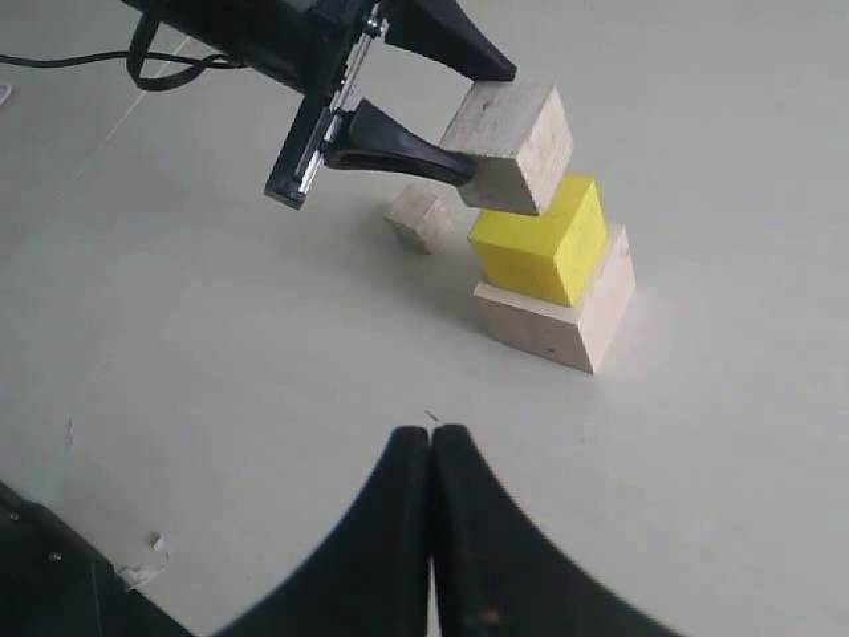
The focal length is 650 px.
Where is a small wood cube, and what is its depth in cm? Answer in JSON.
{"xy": [508, 125], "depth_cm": 32.8}
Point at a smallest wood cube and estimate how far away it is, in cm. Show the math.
Pixel: (417, 218)
Edge pixels: (392, 205), (445, 233)
Apparent size = √((445 − 392)² + (233 − 205)²) = 60 px
Real size ≈ 5.4 cm
Distance = focal length × real size / apparent size = 650 × 5.4 / 60 = 58.5 cm
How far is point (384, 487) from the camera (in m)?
0.093
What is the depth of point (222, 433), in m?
0.575
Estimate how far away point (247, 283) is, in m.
0.660
